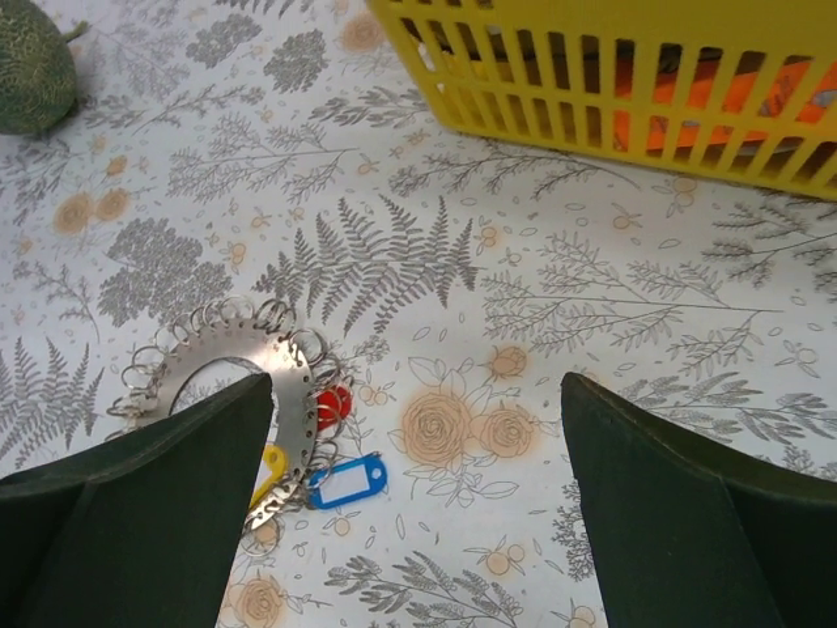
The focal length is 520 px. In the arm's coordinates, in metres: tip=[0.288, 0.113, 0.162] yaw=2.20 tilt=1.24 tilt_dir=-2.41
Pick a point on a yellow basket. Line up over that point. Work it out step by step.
Yellow basket: at (563, 75)
Spot straight below the gripper: (490, 444)
Offset right in the picture ~ 0.056 m
Offset up in the picture ~ 0.168 m
Picture right, in the arm's axes = (cos(yaw), sin(yaw)) = (cos(2.20), sin(2.20)) = (-0.589, 0.808)
Picture up, in the arm's axes = (-sin(yaw), cos(yaw)) = (-0.808, -0.589)
Move = offset right * picture right + offset up * picture up = 0.056 * (-0.589, 0.808) + 0.168 * (-0.808, -0.589) = (-0.169, -0.054) m
Target = tip + move = (0.288, 0.113) + (-0.169, -0.054) = (0.119, 0.059) m
Length of the move = sqrt((-0.169)**2 + (-0.054)**2) = 0.177 m
Lined up before moving (within 0.02 m)? 0.177 >= 0.02, so no
